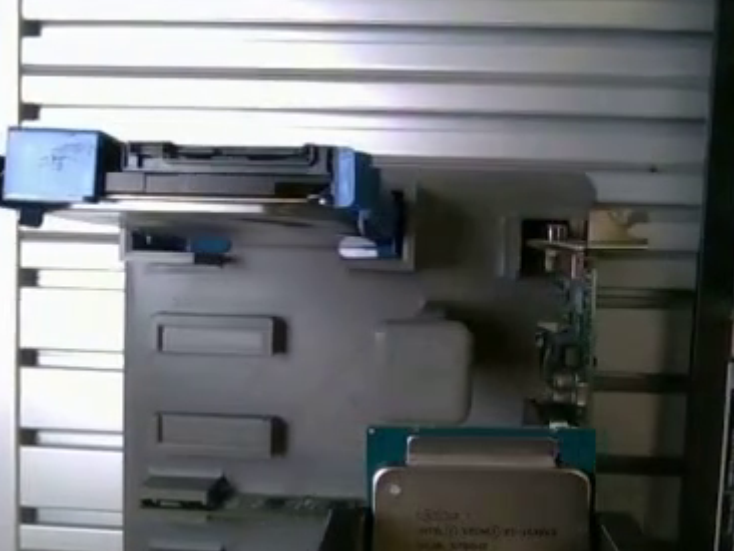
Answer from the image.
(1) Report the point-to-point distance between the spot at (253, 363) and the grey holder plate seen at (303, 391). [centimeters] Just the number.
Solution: 2.6
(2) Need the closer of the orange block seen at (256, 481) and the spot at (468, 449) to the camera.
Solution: not in frame
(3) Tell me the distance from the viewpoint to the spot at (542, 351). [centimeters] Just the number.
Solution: 31.3
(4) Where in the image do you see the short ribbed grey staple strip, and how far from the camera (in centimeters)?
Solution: no short ribbed grey staple strip in this image
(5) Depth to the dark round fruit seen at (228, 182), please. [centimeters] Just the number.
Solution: not visible
